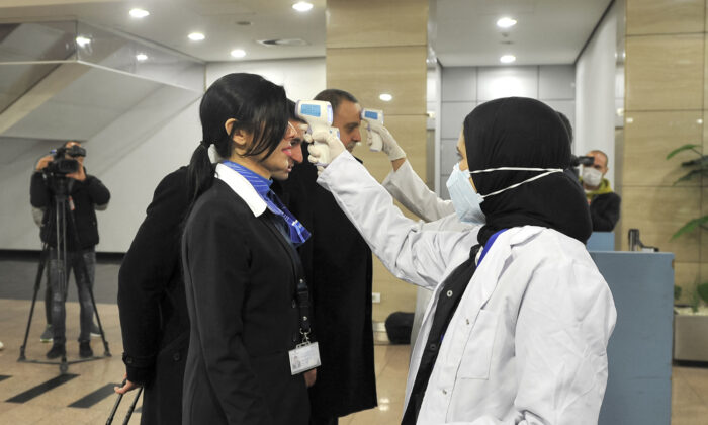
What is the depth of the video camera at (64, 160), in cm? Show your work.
Edges: (76, 144), (56, 177)
True size ≈ 28.2 cm
Size in pixels = √((76 - 56)² + (177 - 144)²) = 39 px
Focal length ≈ 660 px
Distance from the camera = focal length × true size / size in pixels = 660 × 28.2 / 39 = 477.2 cm
